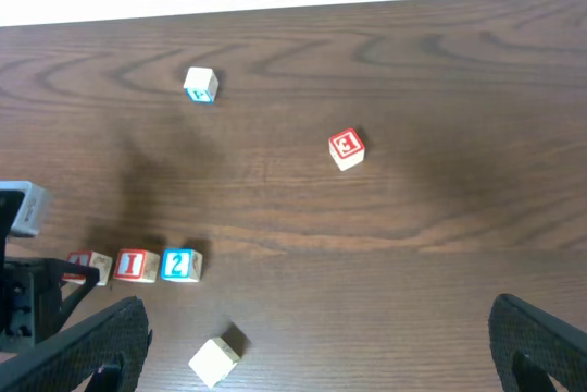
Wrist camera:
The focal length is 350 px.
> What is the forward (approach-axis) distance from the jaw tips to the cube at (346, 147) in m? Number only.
0.298
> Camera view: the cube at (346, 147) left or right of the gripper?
right
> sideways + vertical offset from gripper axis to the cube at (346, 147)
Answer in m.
0.034 to the right, 0.042 down
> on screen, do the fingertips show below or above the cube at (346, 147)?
below
